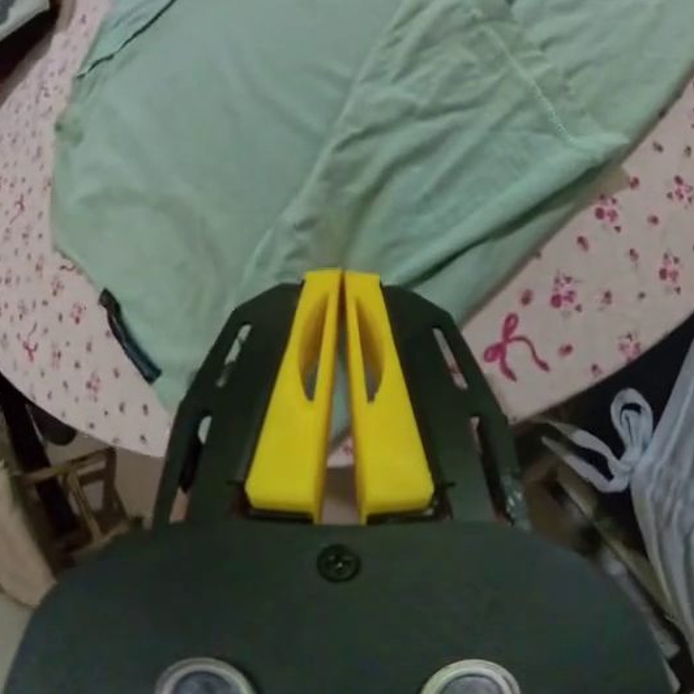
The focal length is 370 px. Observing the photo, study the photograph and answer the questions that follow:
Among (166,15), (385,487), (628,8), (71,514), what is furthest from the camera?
(71,514)

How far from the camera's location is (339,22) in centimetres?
19.1

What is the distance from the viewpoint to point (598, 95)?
0.155 meters

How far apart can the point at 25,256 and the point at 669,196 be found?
53.4 centimetres

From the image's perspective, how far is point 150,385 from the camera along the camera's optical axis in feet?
0.775

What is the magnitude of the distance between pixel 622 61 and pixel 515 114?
0.099m

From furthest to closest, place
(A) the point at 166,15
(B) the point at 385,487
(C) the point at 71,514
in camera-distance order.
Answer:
(C) the point at 71,514 → (A) the point at 166,15 → (B) the point at 385,487

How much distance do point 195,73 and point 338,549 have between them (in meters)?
0.314

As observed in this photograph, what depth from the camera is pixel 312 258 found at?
0.184 m

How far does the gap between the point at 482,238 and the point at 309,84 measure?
0.496 feet

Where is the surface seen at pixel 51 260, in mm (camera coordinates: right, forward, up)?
(-271, 264, 67)

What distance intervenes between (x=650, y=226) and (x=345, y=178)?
18.0 cm

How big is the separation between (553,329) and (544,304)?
14 millimetres

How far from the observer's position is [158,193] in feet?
0.747

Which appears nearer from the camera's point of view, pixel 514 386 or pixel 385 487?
pixel 385 487

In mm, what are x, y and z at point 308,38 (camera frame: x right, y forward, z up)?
(-28, 197, 213)

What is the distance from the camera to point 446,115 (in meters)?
0.173

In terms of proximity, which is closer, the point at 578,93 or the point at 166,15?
the point at 578,93

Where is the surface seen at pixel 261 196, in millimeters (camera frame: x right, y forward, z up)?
(-53, 208, 91)

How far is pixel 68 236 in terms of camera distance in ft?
0.817

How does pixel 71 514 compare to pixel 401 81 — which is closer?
pixel 401 81

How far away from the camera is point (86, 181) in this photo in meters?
0.244

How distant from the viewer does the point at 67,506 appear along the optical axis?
1.464 m
